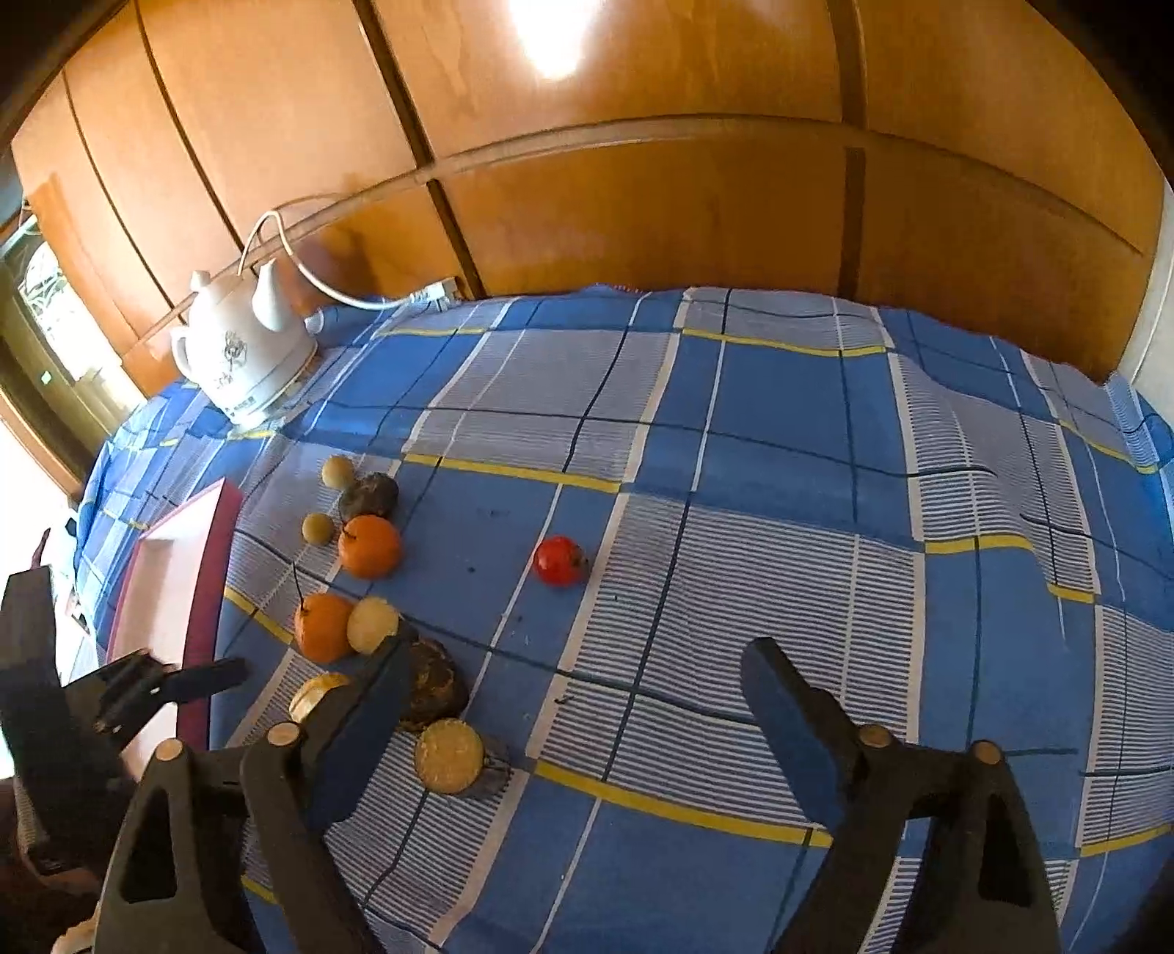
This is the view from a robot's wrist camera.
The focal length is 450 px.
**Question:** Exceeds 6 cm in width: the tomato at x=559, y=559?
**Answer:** No

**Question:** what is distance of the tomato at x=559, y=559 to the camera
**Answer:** About 21.9 cm

